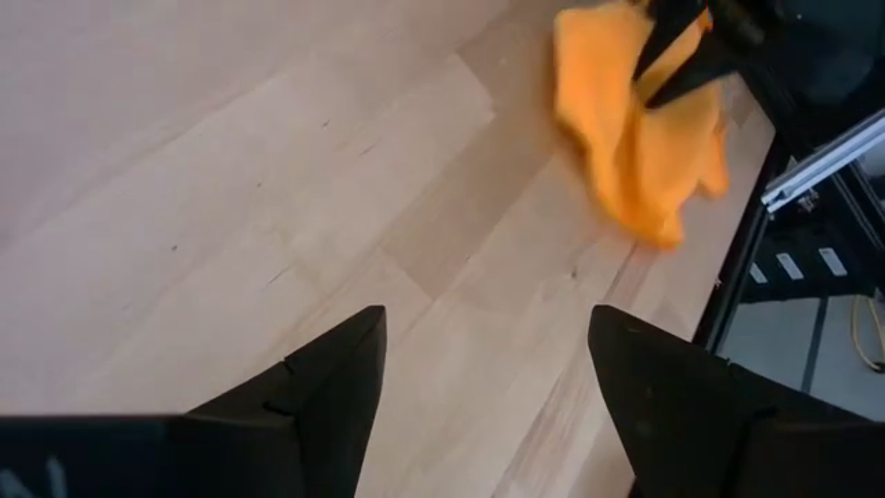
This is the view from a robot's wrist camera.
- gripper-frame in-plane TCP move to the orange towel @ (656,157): right 14.9 cm, then up 0.8 cm
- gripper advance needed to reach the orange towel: 25.0 cm
